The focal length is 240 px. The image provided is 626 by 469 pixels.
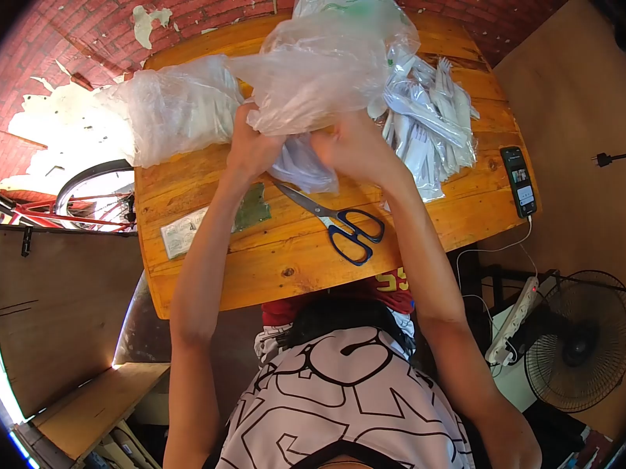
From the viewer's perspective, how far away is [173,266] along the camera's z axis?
355 mm

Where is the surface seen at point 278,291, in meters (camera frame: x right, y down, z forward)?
(-0.054, 0.086, 0.359)

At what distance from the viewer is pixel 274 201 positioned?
14.30 inches

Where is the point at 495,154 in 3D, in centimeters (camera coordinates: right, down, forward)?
(38.8, -17.4, 38.4)

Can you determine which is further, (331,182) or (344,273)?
(344,273)

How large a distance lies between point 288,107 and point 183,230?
10.62 inches

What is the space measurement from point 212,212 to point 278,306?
0.26 m

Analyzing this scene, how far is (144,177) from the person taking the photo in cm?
35.2

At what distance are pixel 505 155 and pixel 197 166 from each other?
2.003ft

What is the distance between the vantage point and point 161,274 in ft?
1.16

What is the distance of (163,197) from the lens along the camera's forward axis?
1.168ft

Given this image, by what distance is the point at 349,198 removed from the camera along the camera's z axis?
0.37m

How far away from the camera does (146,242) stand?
35.1cm

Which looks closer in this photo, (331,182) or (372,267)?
(331,182)

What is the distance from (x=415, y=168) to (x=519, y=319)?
58.7cm

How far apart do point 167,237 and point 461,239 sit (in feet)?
1.66

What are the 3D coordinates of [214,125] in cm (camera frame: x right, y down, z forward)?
(-15.7, -17.2, 33.0)

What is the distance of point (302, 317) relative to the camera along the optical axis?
455mm

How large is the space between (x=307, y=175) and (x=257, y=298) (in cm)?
20.0

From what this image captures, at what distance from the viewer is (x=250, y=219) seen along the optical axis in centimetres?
35.8
